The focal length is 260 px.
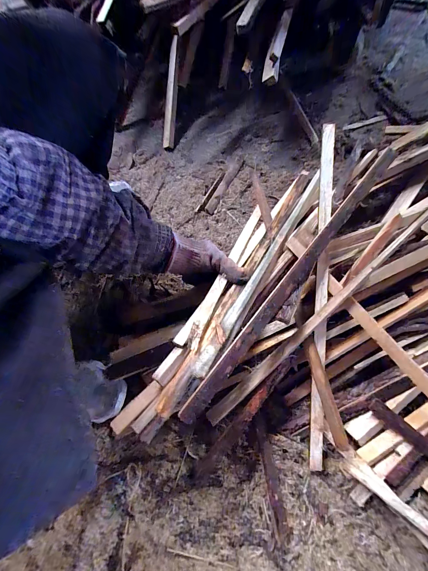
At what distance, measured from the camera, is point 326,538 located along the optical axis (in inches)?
13.47

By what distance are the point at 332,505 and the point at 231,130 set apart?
2.542ft

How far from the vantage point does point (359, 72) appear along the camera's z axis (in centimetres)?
78.3

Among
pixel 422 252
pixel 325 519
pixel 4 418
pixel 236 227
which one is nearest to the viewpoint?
pixel 4 418

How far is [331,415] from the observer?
12.96 inches

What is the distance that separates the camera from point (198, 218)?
561 millimetres

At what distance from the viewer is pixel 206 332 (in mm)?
345

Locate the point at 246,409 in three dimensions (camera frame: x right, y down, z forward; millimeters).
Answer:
(46, 179, 374)

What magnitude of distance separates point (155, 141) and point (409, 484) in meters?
0.852

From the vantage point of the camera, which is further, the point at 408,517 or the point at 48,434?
the point at 408,517

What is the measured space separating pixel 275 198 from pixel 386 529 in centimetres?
57.5

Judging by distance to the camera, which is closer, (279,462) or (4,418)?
(4,418)

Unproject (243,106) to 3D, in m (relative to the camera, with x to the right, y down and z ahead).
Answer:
(0.080, -0.479, 0.695)

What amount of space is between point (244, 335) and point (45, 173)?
27.0 cm

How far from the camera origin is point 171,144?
26.35 inches

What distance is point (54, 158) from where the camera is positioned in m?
0.256

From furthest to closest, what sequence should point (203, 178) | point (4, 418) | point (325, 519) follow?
point (203, 178), point (325, 519), point (4, 418)

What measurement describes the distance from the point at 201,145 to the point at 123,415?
63.6 centimetres

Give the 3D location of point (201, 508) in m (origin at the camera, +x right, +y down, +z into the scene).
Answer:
(-0.019, 0.327, 0.380)

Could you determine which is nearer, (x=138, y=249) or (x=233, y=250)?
(x=138, y=249)

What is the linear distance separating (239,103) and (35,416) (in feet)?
2.630

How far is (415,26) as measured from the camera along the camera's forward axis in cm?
83.9

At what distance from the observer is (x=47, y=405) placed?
0.161 m
